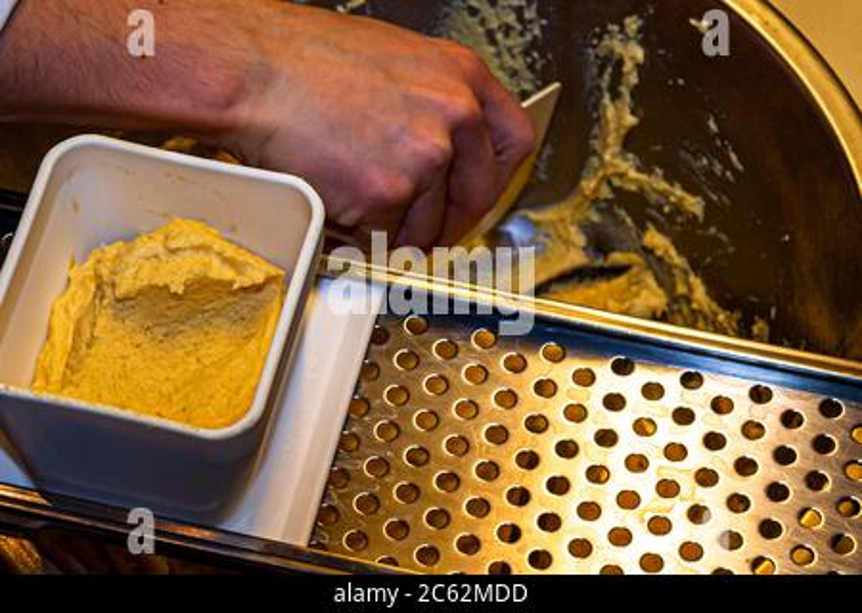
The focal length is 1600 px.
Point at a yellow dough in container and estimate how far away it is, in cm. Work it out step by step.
Location: (165, 326)
Edges: (39, 357), (282, 299)
Span in the image = sqrt((282 - 39)^2 + (357 - 299)^2) = 250 px
Physical span ≈ 8.6 cm
Distance = focal length * physical span / span in the image = 1600 * 8.6 / 250 = 55.0 cm
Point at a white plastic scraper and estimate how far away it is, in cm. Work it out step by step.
Location: (527, 165)
Edges: (468, 244), (558, 83)
Span in the image = sqrt((558 - 468)^2 + (244 - 83)^2) = 184 px
Physical span ≈ 8.8 cm
Distance = focal length * physical span / span in the image = 1600 * 8.8 / 184 = 76.5 cm
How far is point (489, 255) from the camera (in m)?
0.791
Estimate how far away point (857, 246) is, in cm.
65.8
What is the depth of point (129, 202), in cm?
56.5
